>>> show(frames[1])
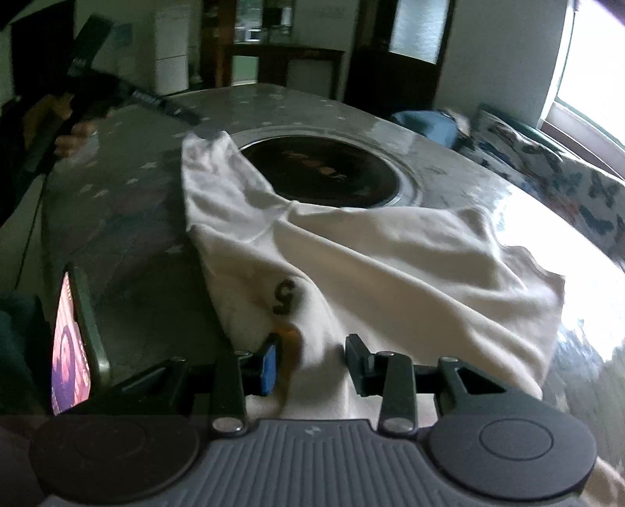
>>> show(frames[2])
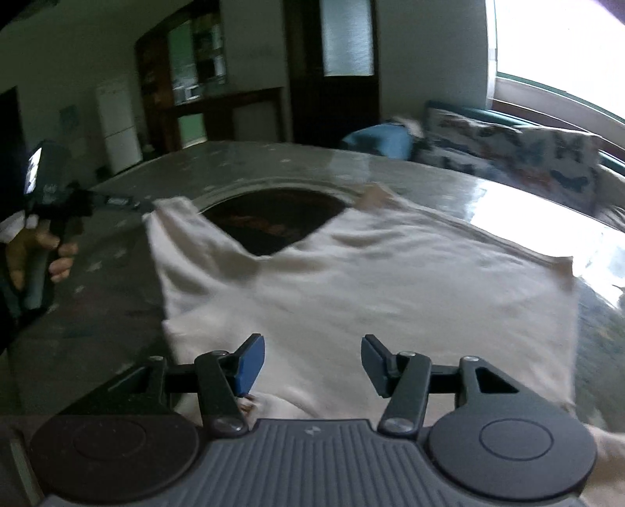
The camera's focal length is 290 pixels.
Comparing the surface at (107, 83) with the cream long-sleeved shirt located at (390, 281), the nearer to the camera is the cream long-sleeved shirt located at (390, 281).
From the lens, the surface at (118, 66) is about two thousand eight hundred forty-two millimetres away.
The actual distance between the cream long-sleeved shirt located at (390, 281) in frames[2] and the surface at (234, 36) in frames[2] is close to three thousand one hundred four millimetres.
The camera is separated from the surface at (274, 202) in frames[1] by two hundred seventy-six millimetres.
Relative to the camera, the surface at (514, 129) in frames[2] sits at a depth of one thousand two hundred eighteen millimetres.
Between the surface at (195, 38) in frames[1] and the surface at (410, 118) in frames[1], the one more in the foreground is the surface at (410, 118) in frames[1].
